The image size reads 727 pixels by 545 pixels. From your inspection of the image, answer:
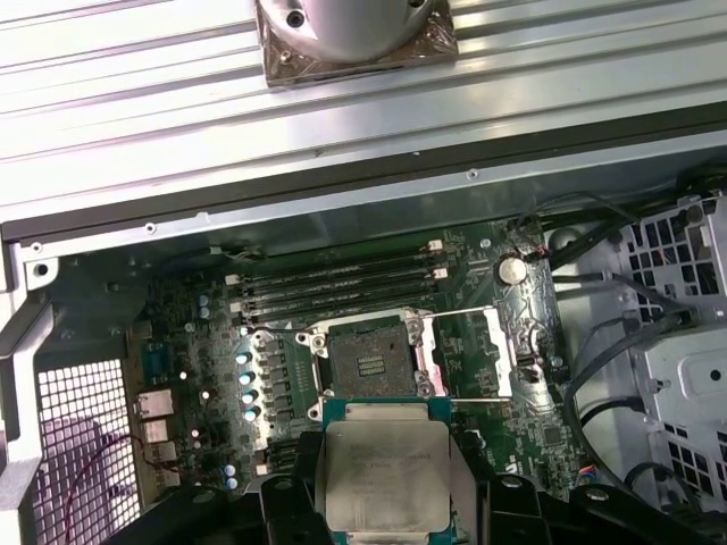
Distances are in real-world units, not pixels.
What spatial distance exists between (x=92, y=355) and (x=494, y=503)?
0.842ft

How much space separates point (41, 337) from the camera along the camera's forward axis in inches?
8.03

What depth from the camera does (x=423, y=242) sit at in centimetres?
33.4

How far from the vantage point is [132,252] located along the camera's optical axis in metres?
0.255

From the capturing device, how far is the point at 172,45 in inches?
14.56

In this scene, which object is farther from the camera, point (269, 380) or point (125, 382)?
point (269, 380)

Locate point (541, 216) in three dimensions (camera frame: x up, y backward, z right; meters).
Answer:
(0.048, -0.350, 0.140)

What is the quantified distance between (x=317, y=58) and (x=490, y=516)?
35.4cm

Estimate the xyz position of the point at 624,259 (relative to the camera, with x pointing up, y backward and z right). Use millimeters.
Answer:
(14, -344, 203)

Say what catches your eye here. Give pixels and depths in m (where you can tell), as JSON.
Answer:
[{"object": "thin silvery cpu cover", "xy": [501, 352]}, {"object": "small silvery-grey square cpu", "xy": [386, 477], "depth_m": 0.158}]

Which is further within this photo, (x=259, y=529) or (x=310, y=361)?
(x=310, y=361)

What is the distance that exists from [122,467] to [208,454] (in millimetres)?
60

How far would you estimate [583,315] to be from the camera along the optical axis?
1.128 ft

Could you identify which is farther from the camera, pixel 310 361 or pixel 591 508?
pixel 310 361

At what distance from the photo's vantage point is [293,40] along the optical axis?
35.2cm

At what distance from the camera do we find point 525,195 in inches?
10.69

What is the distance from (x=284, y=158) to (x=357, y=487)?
0.894ft

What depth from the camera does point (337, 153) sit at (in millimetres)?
362
